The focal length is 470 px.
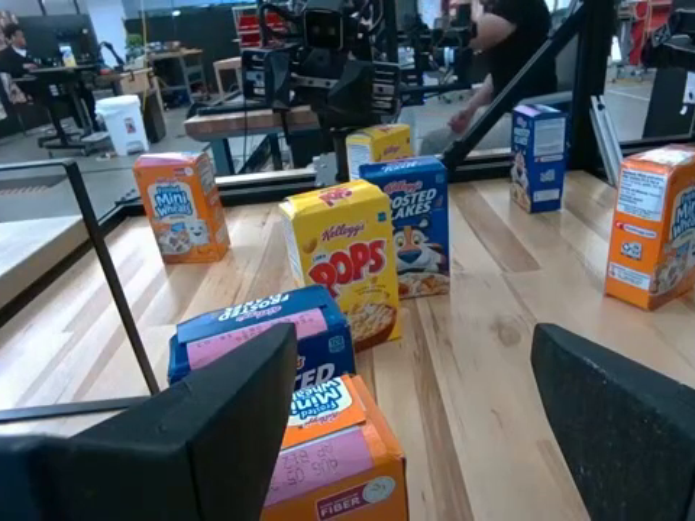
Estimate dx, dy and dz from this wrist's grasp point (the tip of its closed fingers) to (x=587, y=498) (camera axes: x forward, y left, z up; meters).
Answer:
(-0.027, -0.026, -0.023)

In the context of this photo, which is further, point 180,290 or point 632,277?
point 180,290

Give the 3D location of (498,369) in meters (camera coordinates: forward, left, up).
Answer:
(0.336, -0.111, -0.080)

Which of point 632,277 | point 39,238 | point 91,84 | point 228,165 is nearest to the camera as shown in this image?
point 39,238

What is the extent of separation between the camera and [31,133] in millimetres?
5166

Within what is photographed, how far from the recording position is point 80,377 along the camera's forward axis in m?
0.39

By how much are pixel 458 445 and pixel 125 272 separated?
1.465 ft

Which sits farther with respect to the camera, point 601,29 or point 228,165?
point 228,165

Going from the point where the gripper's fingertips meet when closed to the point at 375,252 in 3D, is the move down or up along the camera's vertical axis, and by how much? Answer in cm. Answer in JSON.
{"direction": "up", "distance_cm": 2.6}

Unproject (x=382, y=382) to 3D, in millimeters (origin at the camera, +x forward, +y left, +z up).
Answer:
(339, -26, -89)

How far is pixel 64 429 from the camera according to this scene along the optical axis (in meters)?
0.34

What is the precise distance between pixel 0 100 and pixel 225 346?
5590mm

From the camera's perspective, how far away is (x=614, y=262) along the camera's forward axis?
1.260 ft

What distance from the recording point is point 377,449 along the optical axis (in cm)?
15.6

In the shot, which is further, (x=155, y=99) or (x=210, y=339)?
(x=155, y=99)

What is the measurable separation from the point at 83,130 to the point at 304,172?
5.29m

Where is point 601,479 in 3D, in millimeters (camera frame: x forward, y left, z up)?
(76, -43, -37)

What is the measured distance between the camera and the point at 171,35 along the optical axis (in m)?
4.53

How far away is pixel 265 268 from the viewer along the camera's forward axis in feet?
1.76

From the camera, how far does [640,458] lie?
6.6 cm

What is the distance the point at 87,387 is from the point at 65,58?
5.19 m

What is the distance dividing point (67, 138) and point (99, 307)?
18.269ft

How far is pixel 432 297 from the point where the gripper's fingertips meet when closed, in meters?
0.34

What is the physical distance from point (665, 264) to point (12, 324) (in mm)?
605

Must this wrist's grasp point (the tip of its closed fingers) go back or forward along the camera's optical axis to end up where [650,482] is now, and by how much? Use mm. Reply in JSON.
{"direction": "back", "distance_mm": 44}

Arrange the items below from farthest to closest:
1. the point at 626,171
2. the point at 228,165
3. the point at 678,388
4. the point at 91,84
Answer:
the point at 91,84 → the point at 228,165 → the point at 626,171 → the point at 678,388

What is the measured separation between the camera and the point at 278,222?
26.31 inches
